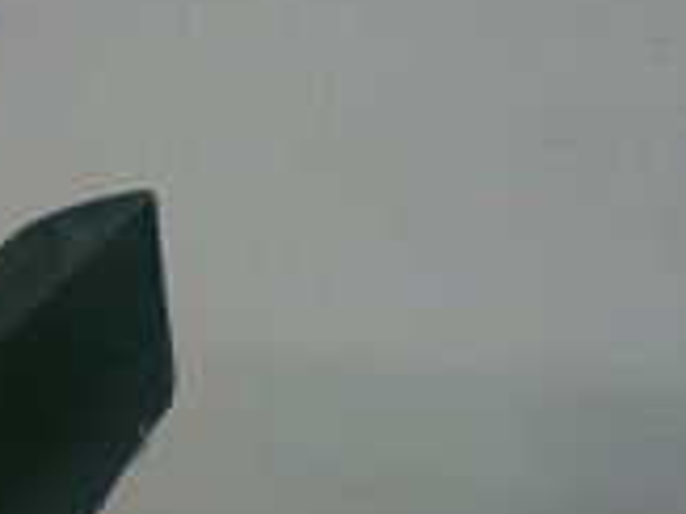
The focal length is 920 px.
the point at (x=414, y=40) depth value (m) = 0.28
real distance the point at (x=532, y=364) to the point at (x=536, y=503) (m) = 0.03
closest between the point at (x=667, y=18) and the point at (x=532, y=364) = point at (x=532, y=364)
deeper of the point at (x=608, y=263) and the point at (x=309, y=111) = point at (x=309, y=111)
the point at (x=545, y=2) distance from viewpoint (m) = 0.28
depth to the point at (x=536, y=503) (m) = 0.19
